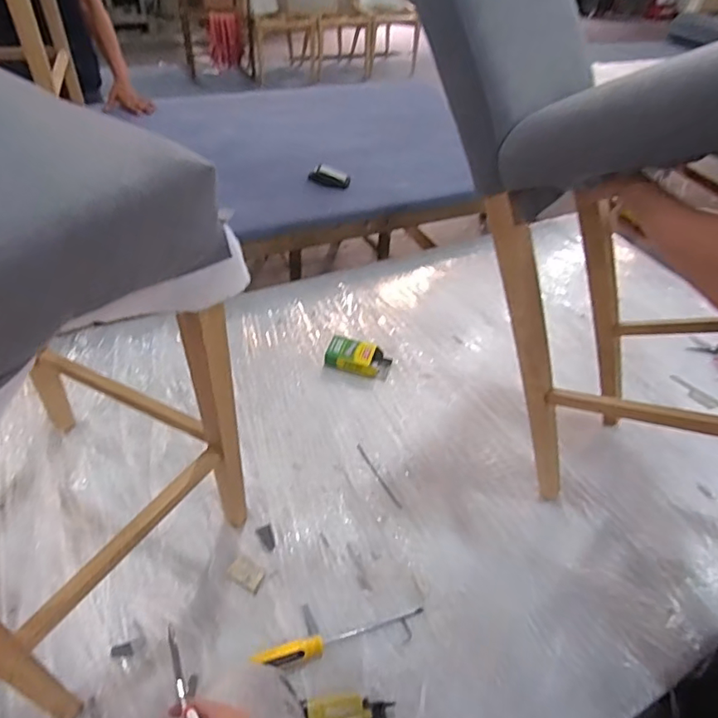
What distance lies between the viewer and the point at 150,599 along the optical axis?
2.787 ft

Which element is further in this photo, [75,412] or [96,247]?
[75,412]

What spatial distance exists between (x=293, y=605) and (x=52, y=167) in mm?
724

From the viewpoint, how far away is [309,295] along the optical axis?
1436mm

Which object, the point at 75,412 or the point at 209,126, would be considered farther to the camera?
the point at 209,126

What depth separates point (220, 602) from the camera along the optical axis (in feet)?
2.795

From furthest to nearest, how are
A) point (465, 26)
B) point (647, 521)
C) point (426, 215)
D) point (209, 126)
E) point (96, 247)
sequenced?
1. point (209, 126)
2. point (426, 215)
3. point (647, 521)
4. point (465, 26)
5. point (96, 247)

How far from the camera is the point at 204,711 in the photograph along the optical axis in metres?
0.554

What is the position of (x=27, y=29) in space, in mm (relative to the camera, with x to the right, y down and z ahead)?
(-789, -785, 1248)

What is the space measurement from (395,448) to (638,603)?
511mm

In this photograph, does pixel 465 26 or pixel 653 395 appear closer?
pixel 465 26

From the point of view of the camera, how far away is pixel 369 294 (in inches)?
57.04

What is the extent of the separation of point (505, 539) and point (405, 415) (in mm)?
334

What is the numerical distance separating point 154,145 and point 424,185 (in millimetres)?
1212

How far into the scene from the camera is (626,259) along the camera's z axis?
160.3cm

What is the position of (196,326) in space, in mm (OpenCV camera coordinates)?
(-188, -38, 606)

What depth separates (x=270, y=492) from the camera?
1.003m

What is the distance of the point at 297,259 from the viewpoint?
215.2cm

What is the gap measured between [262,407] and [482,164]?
67.1 cm

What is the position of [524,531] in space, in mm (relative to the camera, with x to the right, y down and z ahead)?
(315, 328, 999)

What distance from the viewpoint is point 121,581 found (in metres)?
0.868

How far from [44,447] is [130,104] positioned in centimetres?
140.5

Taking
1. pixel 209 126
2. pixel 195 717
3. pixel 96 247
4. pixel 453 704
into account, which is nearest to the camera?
pixel 96 247
